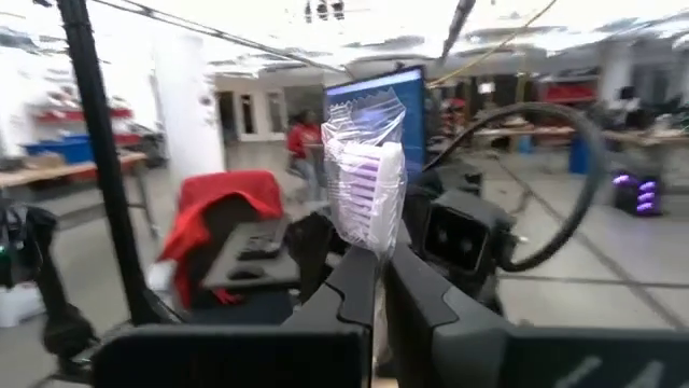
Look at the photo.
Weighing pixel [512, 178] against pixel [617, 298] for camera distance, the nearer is pixel [617, 298].
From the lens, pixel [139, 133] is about 16.4 ft away.
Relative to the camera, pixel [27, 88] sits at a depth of 13.2 ft.
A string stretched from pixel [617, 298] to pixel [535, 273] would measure 1.9 ft.
